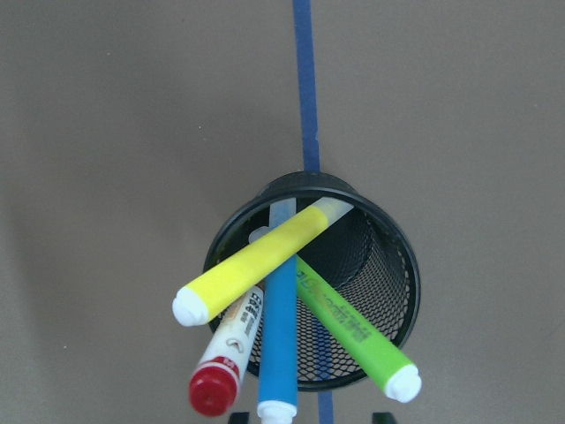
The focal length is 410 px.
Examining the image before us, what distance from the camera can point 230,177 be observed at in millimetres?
255

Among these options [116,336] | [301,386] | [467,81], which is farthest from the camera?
[116,336]

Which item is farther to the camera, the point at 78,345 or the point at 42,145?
the point at 78,345

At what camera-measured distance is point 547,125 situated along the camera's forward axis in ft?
0.785

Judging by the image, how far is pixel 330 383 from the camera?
176 mm

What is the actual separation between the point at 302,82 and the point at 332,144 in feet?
0.133

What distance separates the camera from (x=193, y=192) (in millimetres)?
258

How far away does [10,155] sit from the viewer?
259mm

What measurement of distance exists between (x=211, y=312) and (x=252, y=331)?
2.1 centimetres

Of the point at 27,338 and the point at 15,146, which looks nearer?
the point at 15,146

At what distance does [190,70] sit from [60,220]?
12.9 centimetres

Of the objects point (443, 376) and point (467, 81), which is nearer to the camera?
point (467, 81)

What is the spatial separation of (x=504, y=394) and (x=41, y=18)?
37.8 cm

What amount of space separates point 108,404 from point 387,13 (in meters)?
0.316

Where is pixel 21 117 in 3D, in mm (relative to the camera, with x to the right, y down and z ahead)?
(-162, -60, 254)

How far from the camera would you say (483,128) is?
24.1 cm

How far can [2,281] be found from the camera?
27.7 centimetres

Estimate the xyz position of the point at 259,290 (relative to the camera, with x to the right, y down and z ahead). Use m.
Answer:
(-0.010, 0.035, 0.190)

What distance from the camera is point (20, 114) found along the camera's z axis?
0.833 feet

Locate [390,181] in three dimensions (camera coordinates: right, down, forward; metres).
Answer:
(0.066, -0.020, 0.251)

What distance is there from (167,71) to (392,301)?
0.181 m

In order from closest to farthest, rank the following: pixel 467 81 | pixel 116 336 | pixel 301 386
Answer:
pixel 301 386, pixel 467 81, pixel 116 336

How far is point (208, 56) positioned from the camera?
9.50 inches
